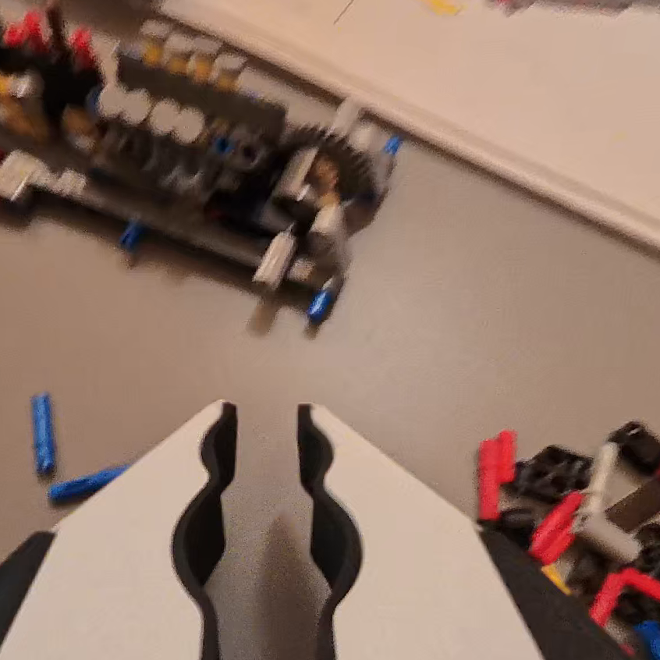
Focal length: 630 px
Q: the depth at point (x=179, y=358)? Tell me briefly.
A: About 192 millimeters.
Q: Tell me which of point (x=338, y=619) and point (x=420, y=46) is more distant from the lens. Answer in a sentence.
A: Point (x=420, y=46), it's more distant.
Q: How far away does point (x=180, y=88) sit from the point where this was shot? Tell me briefly.
A: 205 millimeters, roughly.
Q: Using depth, how far is point (x=36, y=279) from point (x=427, y=77)? Tell me briefly.
A: Roughly 154 millimeters in a straight line.
Q: From where this photo was taken, how far away is point (x=36, y=279)? Tell me briefly.
A: About 203 millimeters.
Q: Camera-to-point (x=427, y=77) range? Tell me briefly.
A: Roughly 255 millimeters.
Q: Please compute the straight-line distance between point (x=338, y=619) and point (x=180, y=88). Tell me briefly.
A: Around 174 millimeters.
Q: Give me the direct distance from point (x=179, y=358) to point (x=420, y=46). Tell me briefly.
A: Somewhere around 150 millimeters.
